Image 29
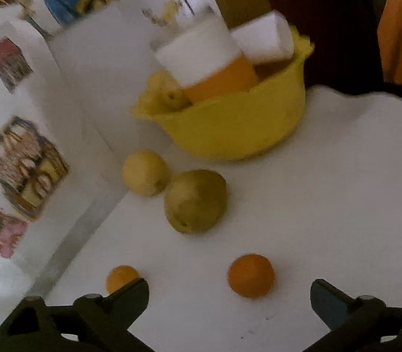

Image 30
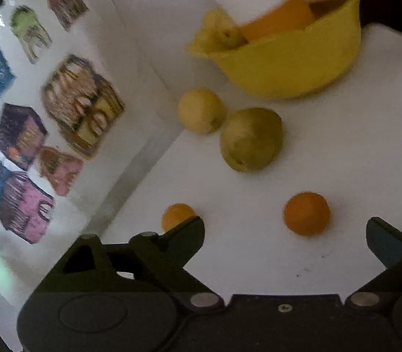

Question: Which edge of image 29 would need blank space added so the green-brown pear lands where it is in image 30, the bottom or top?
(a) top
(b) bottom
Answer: (b) bottom

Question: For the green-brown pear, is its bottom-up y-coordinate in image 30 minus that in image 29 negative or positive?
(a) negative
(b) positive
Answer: (b) positive

